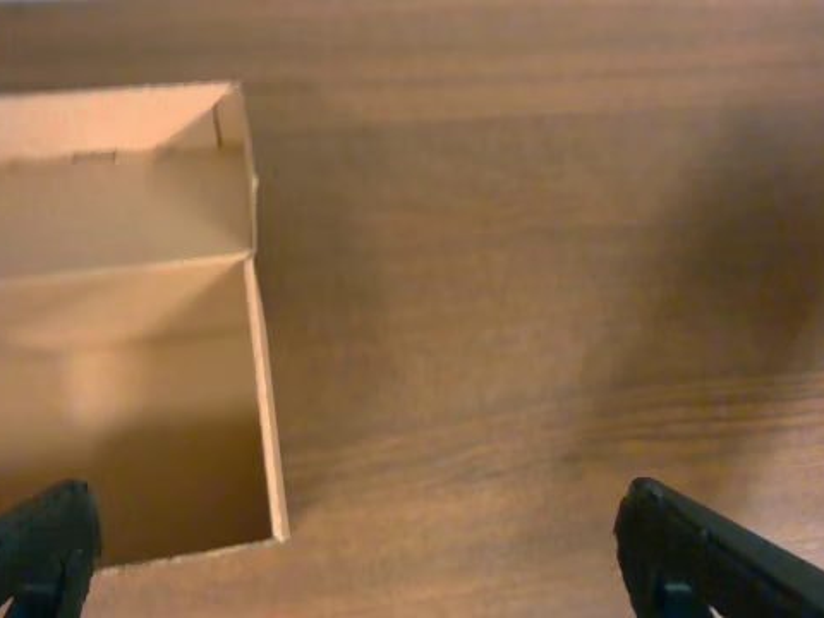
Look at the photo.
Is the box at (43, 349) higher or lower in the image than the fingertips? higher
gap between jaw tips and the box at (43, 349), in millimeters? 322 millimetres
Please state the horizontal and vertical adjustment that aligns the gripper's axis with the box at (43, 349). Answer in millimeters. 201 millimetres left, 103 millimetres down
